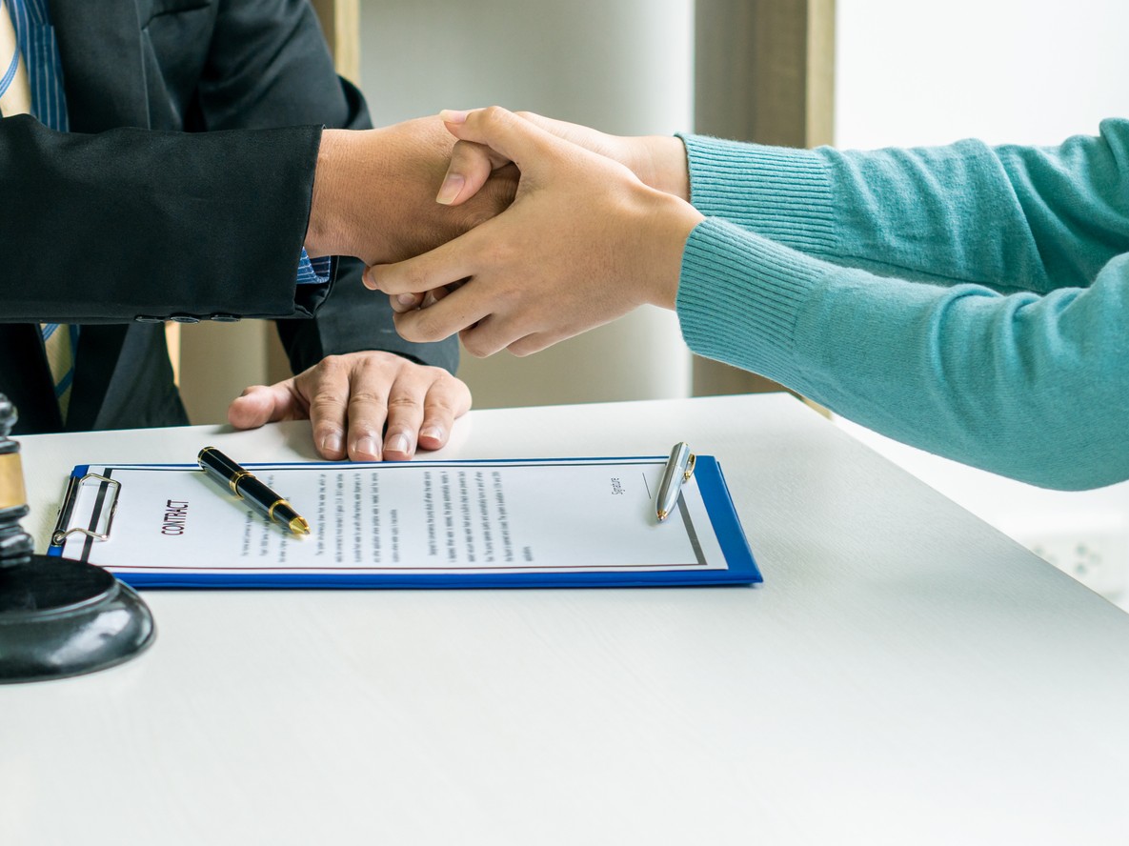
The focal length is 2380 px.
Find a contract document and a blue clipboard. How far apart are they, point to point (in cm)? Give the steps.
Contract document: at (409, 528), depth: about 103.1 cm
Blue clipboard: at (393, 581), depth: about 96.6 cm
Offset in the image plane: about 1.9 cm
Depth offset = 103.1 - 96.6 = 6.5 cm
Distance = sqrt(offset in the image plane^2 + depth offset^2) = sqrt(1.9^2 + 6.5^2) = 6.8 cm
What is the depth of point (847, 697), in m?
0.864
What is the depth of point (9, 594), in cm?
90.3
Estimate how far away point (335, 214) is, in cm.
123.6
